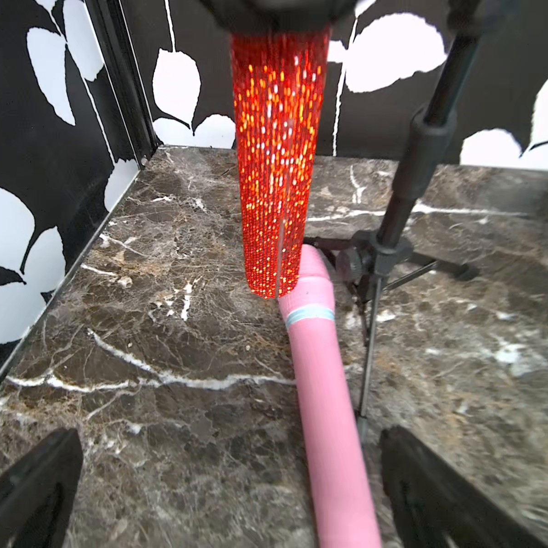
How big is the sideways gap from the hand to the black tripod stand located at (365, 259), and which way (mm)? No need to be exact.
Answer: right: 97 millimeters
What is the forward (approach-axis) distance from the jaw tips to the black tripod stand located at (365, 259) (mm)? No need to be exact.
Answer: roughly 134 millimeters
